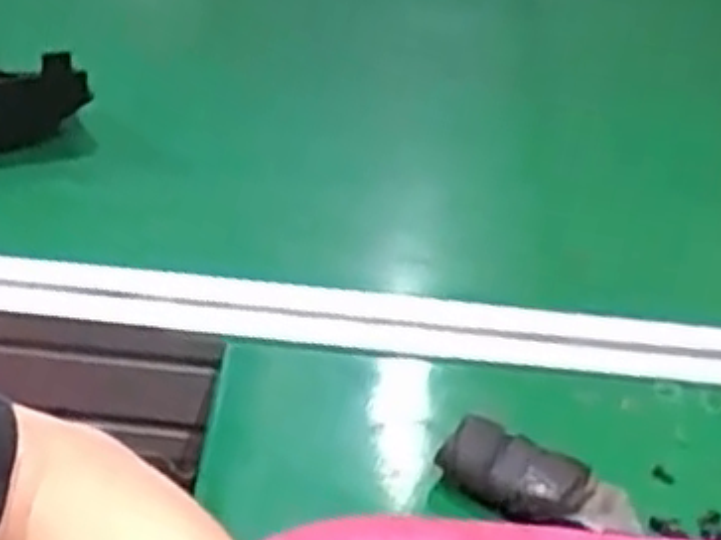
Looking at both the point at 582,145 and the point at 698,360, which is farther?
the point at 582,145

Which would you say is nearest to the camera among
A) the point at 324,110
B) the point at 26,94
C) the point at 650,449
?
the point at 650,449

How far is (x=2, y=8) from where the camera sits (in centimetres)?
134.4

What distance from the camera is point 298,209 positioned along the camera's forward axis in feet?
5.192

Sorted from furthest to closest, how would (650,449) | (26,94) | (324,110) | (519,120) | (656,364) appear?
1. (324,110)
2. (519,120)
3. (26,94)
4. (656,364)
5. (650,449)

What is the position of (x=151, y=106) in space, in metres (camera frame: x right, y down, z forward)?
(-0.273, -0.216, 1.528)

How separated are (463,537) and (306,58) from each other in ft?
3.179

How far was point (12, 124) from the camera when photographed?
60.8cm

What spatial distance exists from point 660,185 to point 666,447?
81.3 centimetres

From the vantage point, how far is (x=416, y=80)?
1277 mm

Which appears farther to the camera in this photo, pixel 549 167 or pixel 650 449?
pixel 549 167

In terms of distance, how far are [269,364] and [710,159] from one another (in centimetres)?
81.8

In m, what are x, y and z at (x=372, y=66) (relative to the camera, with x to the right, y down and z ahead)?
(0.012, -0.218, 1.275)

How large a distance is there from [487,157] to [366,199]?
0.218 m

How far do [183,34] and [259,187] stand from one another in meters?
0.252

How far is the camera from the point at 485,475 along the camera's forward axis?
444 mm

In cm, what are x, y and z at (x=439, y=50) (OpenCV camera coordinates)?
(7.8, -22.0, 119.9)

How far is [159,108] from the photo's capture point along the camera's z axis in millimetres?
1521

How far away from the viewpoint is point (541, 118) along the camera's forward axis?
1.247m

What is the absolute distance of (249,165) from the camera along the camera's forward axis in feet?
5.063

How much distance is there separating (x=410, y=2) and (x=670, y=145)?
0.299 m

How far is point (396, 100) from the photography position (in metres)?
1.327

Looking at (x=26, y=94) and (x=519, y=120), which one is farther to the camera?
(x=519, y=120)
